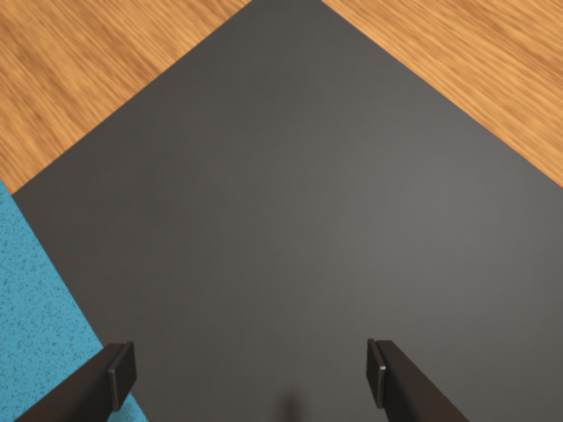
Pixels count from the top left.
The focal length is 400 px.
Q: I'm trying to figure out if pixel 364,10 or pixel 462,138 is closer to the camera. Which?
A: pixel 462,138
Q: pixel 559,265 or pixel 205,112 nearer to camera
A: pixel 559,265
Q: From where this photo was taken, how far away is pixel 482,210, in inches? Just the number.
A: 9.3
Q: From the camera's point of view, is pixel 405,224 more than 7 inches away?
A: yes
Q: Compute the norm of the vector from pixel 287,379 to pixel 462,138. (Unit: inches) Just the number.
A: 7.1
